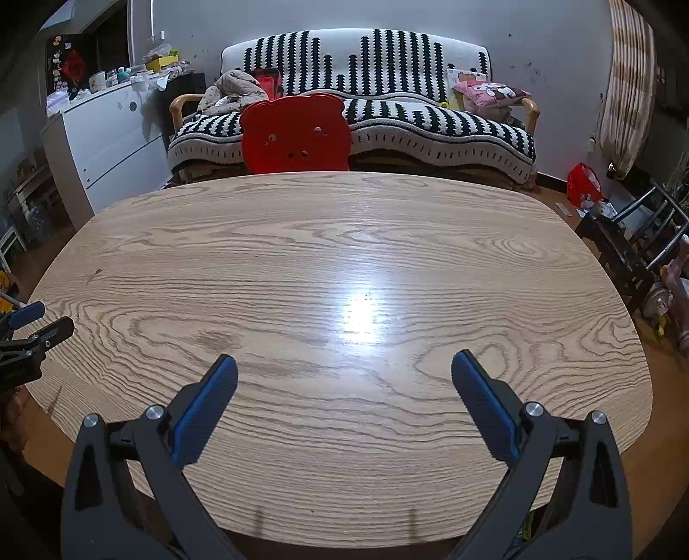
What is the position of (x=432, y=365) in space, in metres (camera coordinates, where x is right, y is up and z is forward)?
(0.076, -0.071, 0.213)

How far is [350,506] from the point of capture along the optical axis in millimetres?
135

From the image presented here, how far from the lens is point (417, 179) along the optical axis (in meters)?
0.461

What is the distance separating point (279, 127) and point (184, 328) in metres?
0.678

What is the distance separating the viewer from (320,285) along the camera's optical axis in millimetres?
279

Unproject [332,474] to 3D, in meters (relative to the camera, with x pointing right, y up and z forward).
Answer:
(-0.010, -0.137, 0.153)

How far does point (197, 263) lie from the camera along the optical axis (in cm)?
30.7

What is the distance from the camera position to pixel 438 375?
20.6 cm

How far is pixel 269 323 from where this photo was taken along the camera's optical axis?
0.245 m

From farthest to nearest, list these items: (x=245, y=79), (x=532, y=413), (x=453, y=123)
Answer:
(x=245, y=79), (x=453, y=123), (x=532, y=413)

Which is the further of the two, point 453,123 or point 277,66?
point 277,66

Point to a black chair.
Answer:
(633, 245)

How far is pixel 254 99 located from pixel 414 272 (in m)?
1.216

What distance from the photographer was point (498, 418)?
0.067m

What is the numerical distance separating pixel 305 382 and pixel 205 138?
112.8 centimetres

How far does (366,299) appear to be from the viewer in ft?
0.871

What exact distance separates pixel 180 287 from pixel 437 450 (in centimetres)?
32.0

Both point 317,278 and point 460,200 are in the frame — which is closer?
point 317,278
